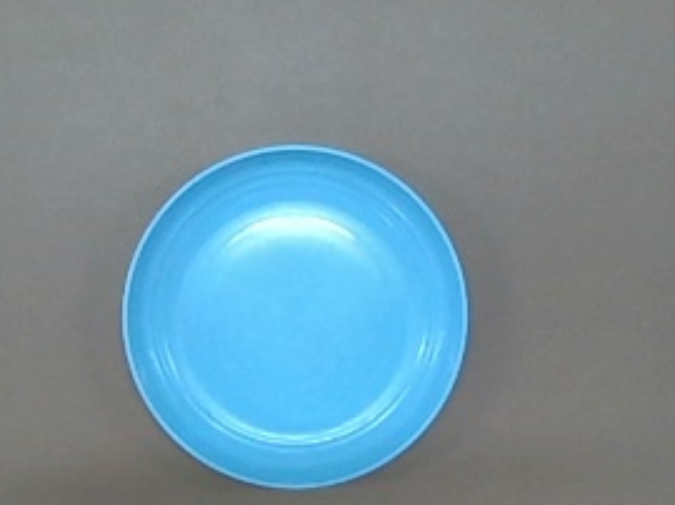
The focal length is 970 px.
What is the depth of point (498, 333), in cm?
58.0
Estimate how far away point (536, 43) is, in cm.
55.4
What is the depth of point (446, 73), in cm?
55.7
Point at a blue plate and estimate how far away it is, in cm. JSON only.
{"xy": [293, 288], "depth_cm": 57.0}
